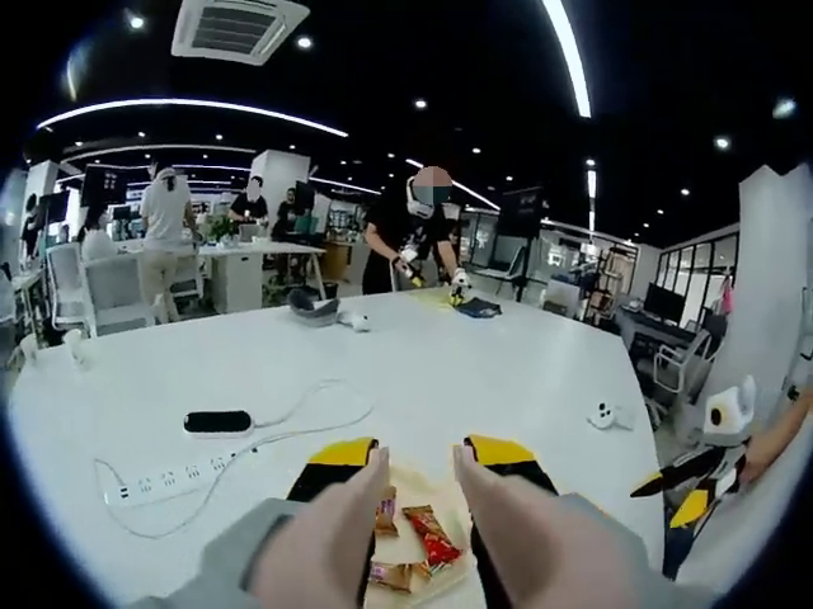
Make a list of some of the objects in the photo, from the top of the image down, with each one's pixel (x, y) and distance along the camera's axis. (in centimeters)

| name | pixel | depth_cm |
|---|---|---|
| black computer monitor | [305, 193] | 326.6 |
| dark folded cloth | [477, 307] | 127.6 |
| white vr controller | [605, 416] | 45.0 |
| brown snack packet | [384, 525] | 21.9 |

